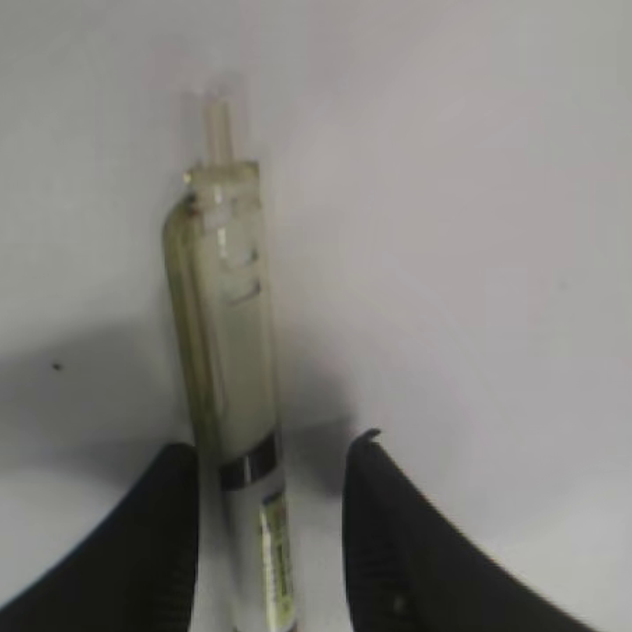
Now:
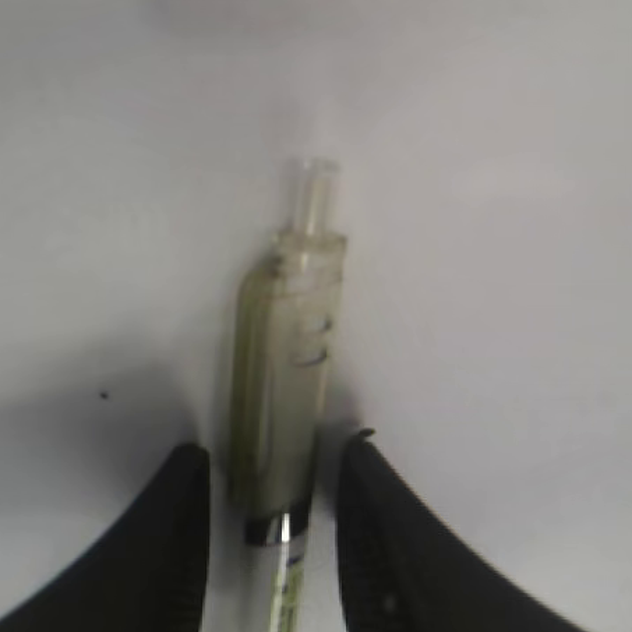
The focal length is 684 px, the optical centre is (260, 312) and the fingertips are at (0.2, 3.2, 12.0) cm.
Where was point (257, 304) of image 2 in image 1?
[181, 246]
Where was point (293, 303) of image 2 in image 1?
[216, 239]
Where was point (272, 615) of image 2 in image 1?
[264, 555]
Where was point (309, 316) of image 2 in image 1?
[233, 249]
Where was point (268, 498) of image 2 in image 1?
[232, 438]
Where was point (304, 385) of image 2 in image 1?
[245, 324]
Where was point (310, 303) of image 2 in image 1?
[232, 236]
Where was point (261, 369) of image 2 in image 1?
[200, 312]
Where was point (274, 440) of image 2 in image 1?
[225, 380]
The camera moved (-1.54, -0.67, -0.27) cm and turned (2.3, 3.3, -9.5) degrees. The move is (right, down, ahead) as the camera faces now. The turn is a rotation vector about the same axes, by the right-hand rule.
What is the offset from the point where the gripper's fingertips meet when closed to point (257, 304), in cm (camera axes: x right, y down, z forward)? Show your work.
In image 1: (181, 246)
Lens distortion: small
With the camera's turn undone = (181, 246) rotated by (-2.3, -3.3, 9.5) degrees = (151, 258)
Disparity in x = 151 − 257 = -106 px
Pixels from centre = 151 − 260 = -109 px
Depth = (focal length × move right − pixels from centre × move ahead) / disparity = (684 × (-1.54) − (-109) × (-0.27)) / (-106) = (-1053.36 − 29.43) / (-106) = -1082.79 / (-106) = 10.2 cm
Right of the camera = (x − centre x) × depth / focal length = (257 − 260) × 10.2 / 684 = 0.0 cm
Down from the camera = (y − centre y) × depth / focal length = (304 − 312) × 10.2 / 684 = -0.1 cm
From the fingertips = (right, down, depth) − fingertips = (0.0, -0.1, 10.2) − (0.2, 3.2, 12.0) = (-0.2, -3.3, -1.8) cm
Would the fingertips close on that exact spot? no
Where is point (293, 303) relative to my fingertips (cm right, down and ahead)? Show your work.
In image 1: (216, 239)
Lens distortion: small
With the camera's turn undone = (216, 239) rotated by (-2.3, -3.3, 9.5) degrees = (187, 257)
Disparity in x = 187 − 293 = -106 px
Pixels from centre = 187 − 260 = -73 px
Depth = (focal length × move right − pixels from centre × move ahead) / disparity = (684 × (-1.54) − (-73) × (-0.27)) / (-106) = (-1053.36 − 19.71) / (-106) = -1073.07 / (-106) = 10.1 cm
Right of the camera = (x − centre x) × depth / focal length = (293 − 260) × 10.1 / 684 = 0.5 cm
Down from the camera = (y − centre y) × depth / focal length = (303 − 312) × 10.1 / 684 = -0.1 cm
From the fingertips = (right, down, depth) − fingertips = (0.5, -0.1, 10.1) − (0.2, 3.2, 12.0) = (0.3, -3.3, -1.9) cm
Would the fingertips close on that exact spot? no
